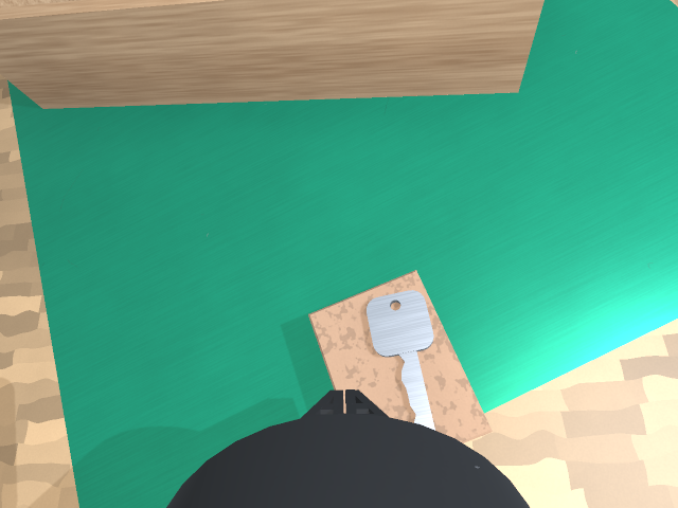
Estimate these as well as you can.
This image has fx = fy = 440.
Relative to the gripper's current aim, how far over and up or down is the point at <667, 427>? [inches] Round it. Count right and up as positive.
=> [5, -1]
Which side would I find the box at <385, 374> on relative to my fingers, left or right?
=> right
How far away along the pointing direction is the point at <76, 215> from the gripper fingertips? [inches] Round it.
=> 4
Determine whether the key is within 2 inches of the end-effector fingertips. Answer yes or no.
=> Yes.
